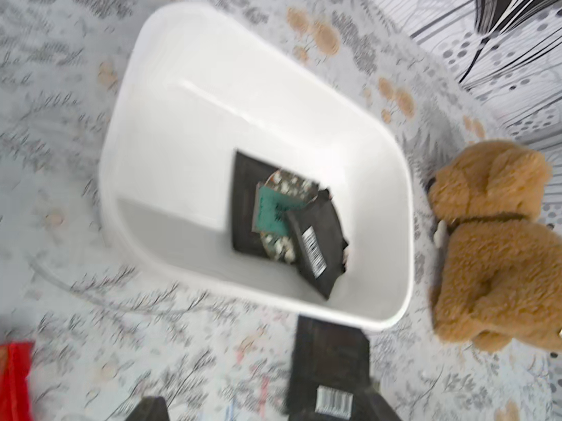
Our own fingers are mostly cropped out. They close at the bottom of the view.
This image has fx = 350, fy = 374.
if the hand moves 5.3cm straight ahead, does it still fall short of the barcode bag at (330, 383)
Reply YES or NO.
Answer: YES.
What direction, left or right, puts the gripper in line with the barcode bag at (330, 383)?
Answer: right
